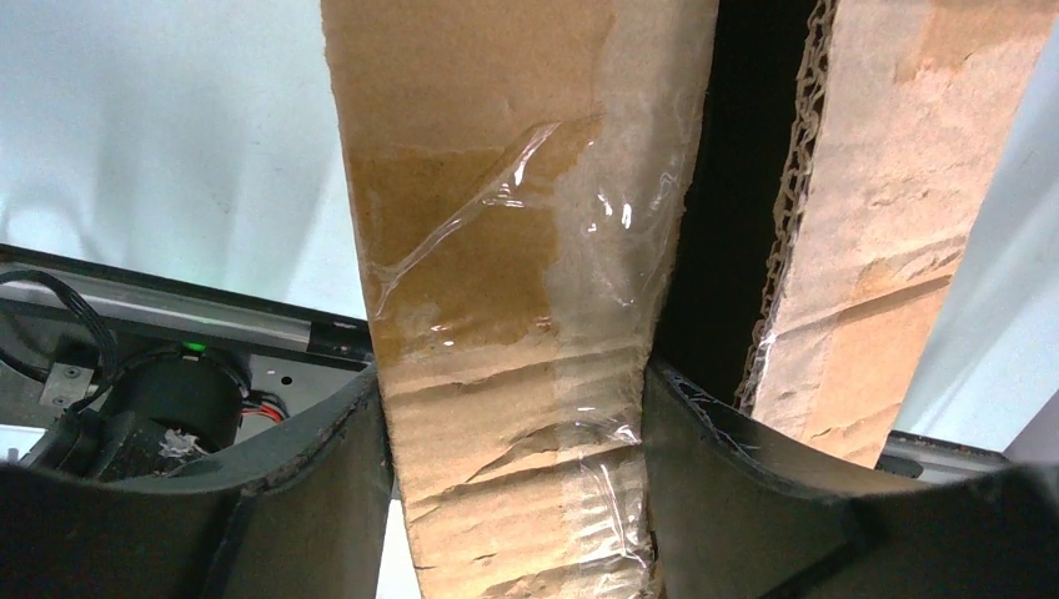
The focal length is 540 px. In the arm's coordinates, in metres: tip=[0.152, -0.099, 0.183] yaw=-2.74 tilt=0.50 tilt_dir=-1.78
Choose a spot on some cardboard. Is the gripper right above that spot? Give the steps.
Cardboard: pixel (917, 65)
Going straight down, the gripper lands at: (524, 364)
Gap right in the image ~ 0.070 m
Gap up in the image ~ 0.077 m
Image right, in the arm's axes = (cos(yaw), sin(yaw)) = (cos(-2.74), sin(-2.74)) = (-0.920, -0.391)
Image up, in the arm's axes = (-sin(yaw), cos(yaw)) = (0.391, -0.920)
Move = gap right * image right + gap up * image up = 0.070 * (-0.920, -0.391) + 0.077 * (0.391, -0.920) = (-0.034, -0.098) m
New position = tip + move = (0.152, -0.099) + (-0.034, -0.098) = (0.118, -0.197) m
Length of the move = sqrt((-0.034)**2 + (-0.098)**2) = 0.104 m
Lined up (within 0.02 m)? 0.104 >= 0.02, so no
